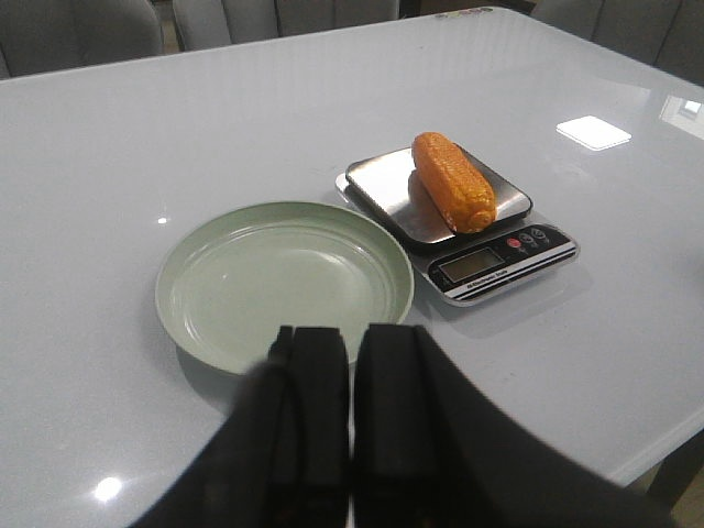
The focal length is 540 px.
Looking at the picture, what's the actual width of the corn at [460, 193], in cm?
I'd estimate 4.4 centimeters.

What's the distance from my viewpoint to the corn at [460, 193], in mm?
Around 436 millimeters.

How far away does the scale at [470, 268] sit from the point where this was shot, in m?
It's about 0.442 meters away.

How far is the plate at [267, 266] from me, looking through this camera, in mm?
Looks like 459 millimeters.

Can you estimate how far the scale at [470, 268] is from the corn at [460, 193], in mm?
About 63 millimeters.

